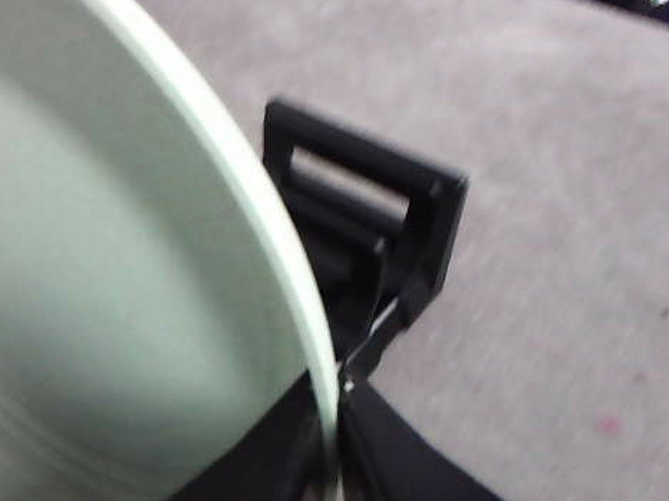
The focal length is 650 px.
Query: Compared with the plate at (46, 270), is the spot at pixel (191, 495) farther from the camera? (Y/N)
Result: N
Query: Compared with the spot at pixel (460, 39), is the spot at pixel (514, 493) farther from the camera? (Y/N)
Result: N
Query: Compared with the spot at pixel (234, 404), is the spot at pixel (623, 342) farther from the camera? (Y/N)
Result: Y
